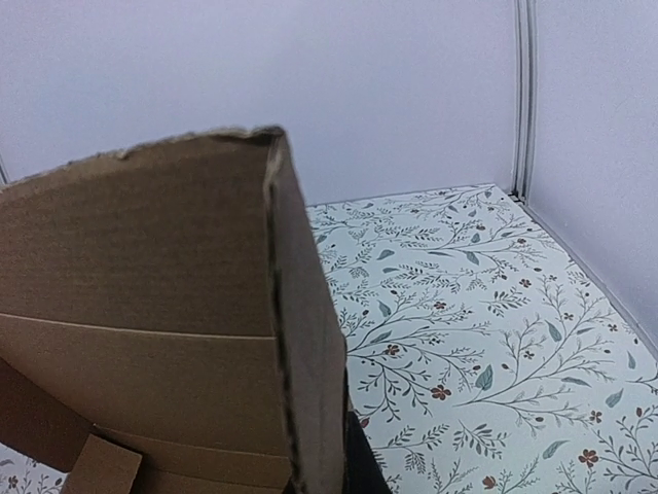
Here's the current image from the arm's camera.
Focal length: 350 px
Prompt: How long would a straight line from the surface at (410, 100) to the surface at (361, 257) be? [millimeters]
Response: 308mm

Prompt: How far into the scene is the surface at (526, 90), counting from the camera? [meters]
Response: 0.554m

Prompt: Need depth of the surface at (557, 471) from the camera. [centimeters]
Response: 21.2cm

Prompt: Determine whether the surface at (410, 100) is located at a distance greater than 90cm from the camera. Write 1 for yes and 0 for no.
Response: 0

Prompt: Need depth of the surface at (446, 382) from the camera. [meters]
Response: 0.320m

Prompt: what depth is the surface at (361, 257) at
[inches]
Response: 20.6in

